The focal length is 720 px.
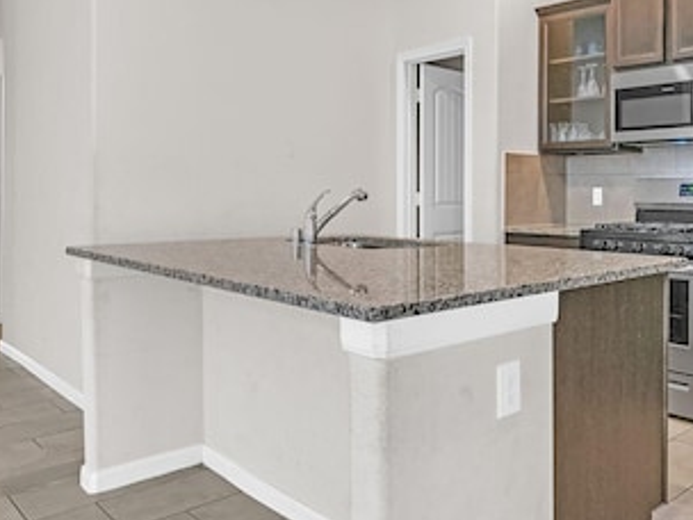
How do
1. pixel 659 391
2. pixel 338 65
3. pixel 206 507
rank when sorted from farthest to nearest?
pixel 338 65 > pixel 206 507 > pixel 659 391

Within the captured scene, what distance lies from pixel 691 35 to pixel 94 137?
9.75ft

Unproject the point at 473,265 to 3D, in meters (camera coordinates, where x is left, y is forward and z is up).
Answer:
(-0.36, 2.03, -0.02)

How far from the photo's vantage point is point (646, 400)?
2.19 m

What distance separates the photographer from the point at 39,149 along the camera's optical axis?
4.46 m

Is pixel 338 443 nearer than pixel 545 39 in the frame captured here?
Yes

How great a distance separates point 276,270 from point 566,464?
95 cm

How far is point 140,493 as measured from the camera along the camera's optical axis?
3.09m

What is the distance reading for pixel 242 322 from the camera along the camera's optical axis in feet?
9.84

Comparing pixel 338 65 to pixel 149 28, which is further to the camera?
pixel 338 65

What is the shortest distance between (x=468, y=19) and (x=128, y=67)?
1949 mm

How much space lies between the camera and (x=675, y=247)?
3.31 metres

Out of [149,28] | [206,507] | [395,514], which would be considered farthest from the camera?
[149,28]

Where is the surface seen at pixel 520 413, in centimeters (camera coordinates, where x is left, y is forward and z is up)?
(-43, 174, -37)

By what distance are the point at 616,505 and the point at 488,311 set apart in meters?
0.91

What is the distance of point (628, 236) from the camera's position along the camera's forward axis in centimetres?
353

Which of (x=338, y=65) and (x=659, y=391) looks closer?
(x=659, y=391)

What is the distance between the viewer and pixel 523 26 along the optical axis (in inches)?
167

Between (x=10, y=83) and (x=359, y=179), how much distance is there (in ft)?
7.39

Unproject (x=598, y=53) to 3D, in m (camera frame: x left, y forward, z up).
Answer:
(-1.52, 4.08, 1.25)

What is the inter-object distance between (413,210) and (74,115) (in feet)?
6.81

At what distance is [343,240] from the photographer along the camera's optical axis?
11.0 feet

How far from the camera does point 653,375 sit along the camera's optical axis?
2.22 metres
